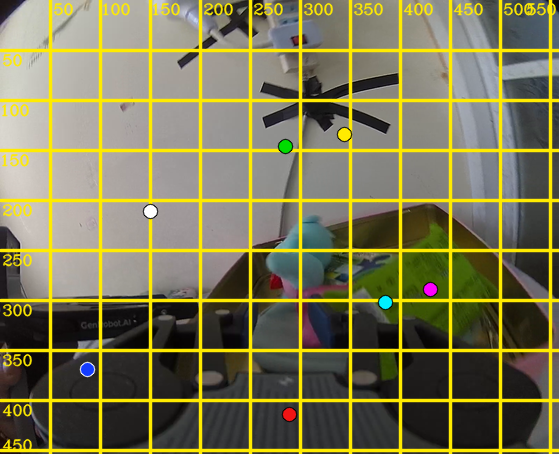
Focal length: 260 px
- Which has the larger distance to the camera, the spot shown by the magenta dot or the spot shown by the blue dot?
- The spot shown by the magenta dot
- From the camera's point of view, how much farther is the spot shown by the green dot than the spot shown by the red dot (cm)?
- 32.3 centimetres
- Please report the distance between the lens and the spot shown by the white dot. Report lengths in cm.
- 41.7 centimetres
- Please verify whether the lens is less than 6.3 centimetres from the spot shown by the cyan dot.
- Nope
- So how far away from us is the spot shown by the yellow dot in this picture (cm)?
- 35.5 centimetres
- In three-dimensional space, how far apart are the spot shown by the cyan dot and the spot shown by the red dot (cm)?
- 12.2 centimetres
